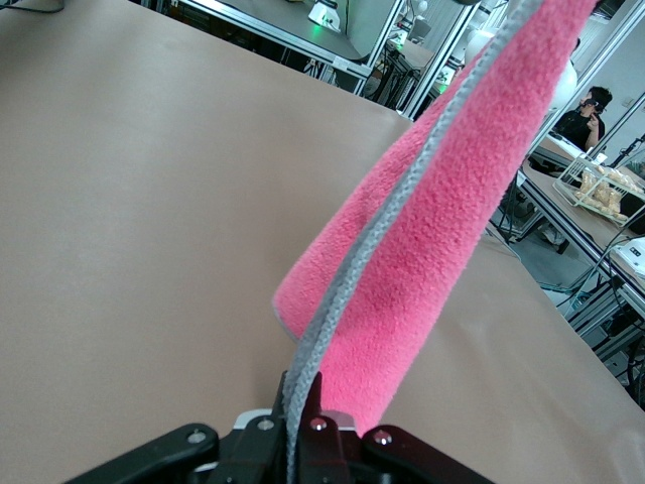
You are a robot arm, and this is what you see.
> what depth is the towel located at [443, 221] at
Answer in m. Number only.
0.145
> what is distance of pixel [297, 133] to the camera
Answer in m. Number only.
0.993
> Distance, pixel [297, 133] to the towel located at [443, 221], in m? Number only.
0.899
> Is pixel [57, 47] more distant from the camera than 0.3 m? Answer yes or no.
Yes.
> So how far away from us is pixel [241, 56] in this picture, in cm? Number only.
128.4
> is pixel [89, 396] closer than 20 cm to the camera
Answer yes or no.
No.
